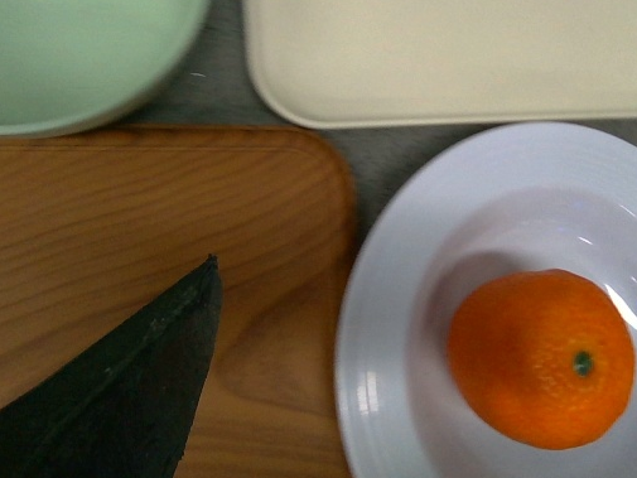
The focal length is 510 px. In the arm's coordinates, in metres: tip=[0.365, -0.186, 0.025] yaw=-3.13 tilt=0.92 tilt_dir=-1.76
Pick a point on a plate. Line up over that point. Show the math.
Plate: pixel (387, 323)
Spot straight below the gripper: (322, 338)
Offset right in the image ≈ 0.024 m
Offset up in the image ≈ 0.005 m
Image right, in the arm's axes = (cos(yaw), sin(yaw)) = (cos(-3.13), sin(-3.13)) = (-1.000, -0.012)
Image up, in the arm's axes = (-sin(yaw), cos(yaw)) = (0.012, -1.000)
Move = offset right × image right + offset up × image up = 0.024 × (-1.000, -0.012) + 0.005 × (0.012, -1.000) = (-0.024, -0.005) m
New position = tip + move = (0.365, -0.186) + (-0.024, -0.005) = (0.341, -0.191) m
Length of the move = √((-0.024)² + (-0.005)²) = 0.025 m
Lined up before moving (within 0.02 m)? 0.025 ≥ 0.02, so no
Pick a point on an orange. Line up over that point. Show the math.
Orange: pixel (540, 356)
Spot straight below the gripper: (322, 338)
Offset right in the image ≈ 0.070 m
Offset up in the image ≈ -0.009 m
Image right, in the arm's axes = (cos(yaw), sin(yaw)) = (cos(-3.13), sin(-3.13)) = (-1.000, -0.012)
Image up, in the arm's axes = (-sin(yaw), cos(yaw)) = (0.012, -1.000)
Move = offset right × image right + offset up × image up = 0.070 × (-1.000, -0.012) + (-0.009) × (0.012, -1.000) = (-0.070, 0.008) m
New position = tip + move = (0.365, -0.186) + (-0.070, 0.008) = (0.295, -0.178) m
Length of the move = √((-0.070)² + 0.008²) = 0.070 m
Lined up before moving (within 0.02 m)? 0.070 ≥ 0.02, so no
